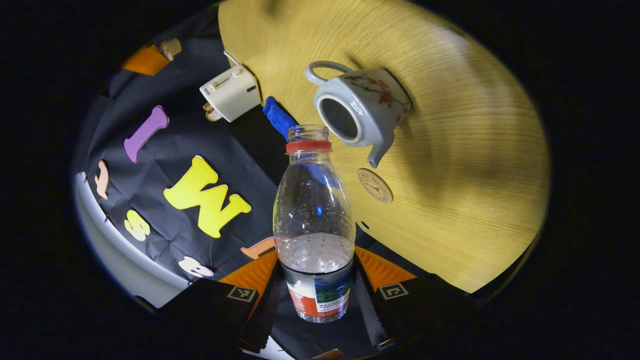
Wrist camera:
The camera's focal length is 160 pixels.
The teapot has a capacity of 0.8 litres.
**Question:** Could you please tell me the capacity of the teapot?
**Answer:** The teapot has a capacity of 0.8 litres.

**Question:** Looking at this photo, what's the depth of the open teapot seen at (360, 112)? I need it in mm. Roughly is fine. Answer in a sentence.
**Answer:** Along the camera's viewing axis, the open teapot seen at (360, 112) is 117 millimetres out.

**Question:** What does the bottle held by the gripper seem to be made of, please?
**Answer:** Clear plastic

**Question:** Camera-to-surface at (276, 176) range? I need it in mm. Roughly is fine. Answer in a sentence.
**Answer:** The estimated depth of the surface at (276, 176) from the camera is 607 millimetres.

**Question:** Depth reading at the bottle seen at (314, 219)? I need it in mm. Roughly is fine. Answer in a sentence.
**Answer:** The picture puts the bottle seen at (314, 219) at a depth of 88 millimetres.

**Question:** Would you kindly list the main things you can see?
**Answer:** Bottle, teapot, toy toaster, colourful letters, wooden disc, blue object, table, black cloth

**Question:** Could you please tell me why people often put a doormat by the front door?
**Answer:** People use a doormat to wipe dirt and moisture off their shoes before going inside.

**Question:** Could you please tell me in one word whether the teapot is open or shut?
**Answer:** Open

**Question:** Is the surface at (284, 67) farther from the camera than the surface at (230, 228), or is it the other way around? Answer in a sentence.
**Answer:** Depth comparison of the surface at (284, 67) and the surface at (230, 228): the farther is the surface at (230, 228).

